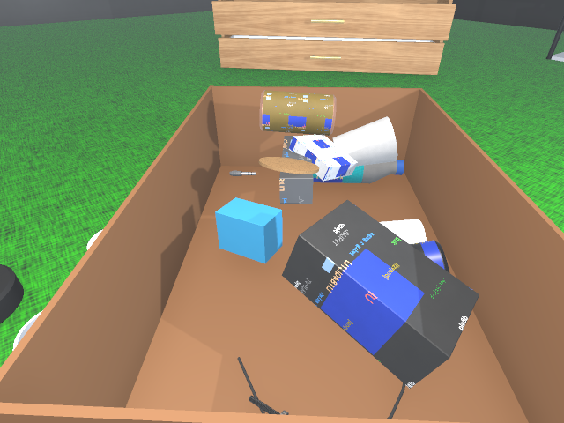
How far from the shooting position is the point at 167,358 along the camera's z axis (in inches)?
15.45

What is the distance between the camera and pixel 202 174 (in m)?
0.615

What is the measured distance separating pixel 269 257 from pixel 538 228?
0.983 feet

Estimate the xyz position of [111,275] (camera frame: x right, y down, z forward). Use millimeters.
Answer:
(-152, 57, 316)

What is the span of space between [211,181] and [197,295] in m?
0.279

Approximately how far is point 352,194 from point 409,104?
0.203 meters

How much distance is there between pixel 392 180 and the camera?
2.340ft

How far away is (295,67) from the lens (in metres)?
1.403

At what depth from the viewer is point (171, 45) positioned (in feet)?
6.295

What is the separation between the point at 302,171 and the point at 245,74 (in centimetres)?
108.1

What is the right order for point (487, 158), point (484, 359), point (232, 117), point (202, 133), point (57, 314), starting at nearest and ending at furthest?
point (57, 314)
point (484, 359)
point (487, 158)
point (202, 133)
point (232, 117)

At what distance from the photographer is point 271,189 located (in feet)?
2.252

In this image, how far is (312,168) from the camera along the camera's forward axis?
486mm

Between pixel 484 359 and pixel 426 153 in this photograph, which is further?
pixel 426 153

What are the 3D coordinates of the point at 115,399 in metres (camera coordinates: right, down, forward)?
(-0.154, 0.175, 0.329)

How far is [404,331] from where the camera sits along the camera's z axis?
308 mm

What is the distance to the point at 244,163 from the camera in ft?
2.496

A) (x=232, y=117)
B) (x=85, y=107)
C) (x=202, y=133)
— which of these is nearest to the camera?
(x=202, y=133)

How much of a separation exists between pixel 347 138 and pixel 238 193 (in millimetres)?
225

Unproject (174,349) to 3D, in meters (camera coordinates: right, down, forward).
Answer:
(-0.121, 0.156, 0.401)

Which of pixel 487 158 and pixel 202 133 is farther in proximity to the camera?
pixel 202 133

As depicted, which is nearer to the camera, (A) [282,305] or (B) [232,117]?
(A) [282,305]

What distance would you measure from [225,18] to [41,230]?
105.9cm
